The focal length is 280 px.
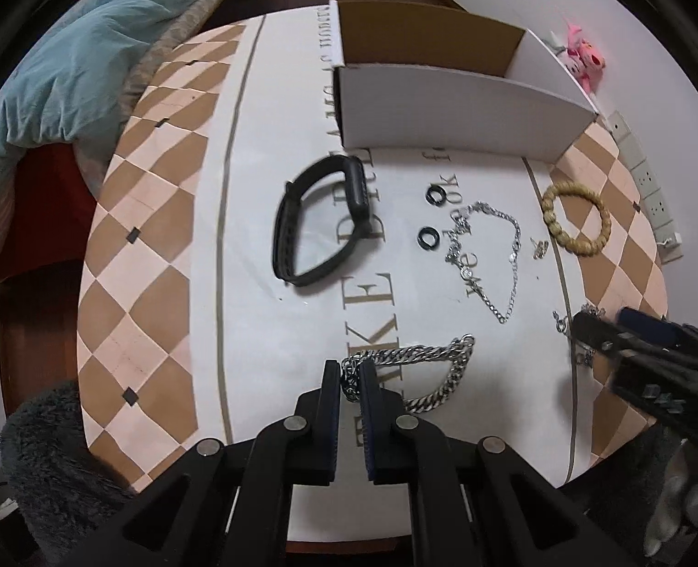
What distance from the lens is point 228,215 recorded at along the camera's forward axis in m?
0.168

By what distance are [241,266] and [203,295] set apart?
1.20 inches

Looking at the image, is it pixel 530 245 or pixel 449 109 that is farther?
pixel 530 245

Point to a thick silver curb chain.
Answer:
[457, 372]

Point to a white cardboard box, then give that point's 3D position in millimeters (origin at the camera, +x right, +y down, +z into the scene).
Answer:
[460, 106], at (66, -106, 134)

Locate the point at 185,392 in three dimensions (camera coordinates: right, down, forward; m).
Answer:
(-0.101, 0.066, 0.143)

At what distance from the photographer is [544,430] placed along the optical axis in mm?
132

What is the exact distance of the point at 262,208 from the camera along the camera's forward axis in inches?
6.62

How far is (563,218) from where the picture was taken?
0.540ft

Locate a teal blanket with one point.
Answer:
(60, 75)

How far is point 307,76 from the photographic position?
200 mm

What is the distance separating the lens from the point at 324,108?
0.618 ft

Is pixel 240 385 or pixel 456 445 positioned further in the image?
pixel 240 385

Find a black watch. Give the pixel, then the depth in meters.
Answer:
(319, 225), 0.164 meters

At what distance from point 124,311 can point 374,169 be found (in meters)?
0.202

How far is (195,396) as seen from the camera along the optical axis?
142mm

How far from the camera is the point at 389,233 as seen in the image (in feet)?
0.533

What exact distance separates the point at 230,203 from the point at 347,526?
219mm

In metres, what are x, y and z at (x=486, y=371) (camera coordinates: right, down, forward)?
(0.079, 0.050, 0.143)

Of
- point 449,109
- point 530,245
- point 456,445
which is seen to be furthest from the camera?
point 530,245

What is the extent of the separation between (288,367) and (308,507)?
8.9cm
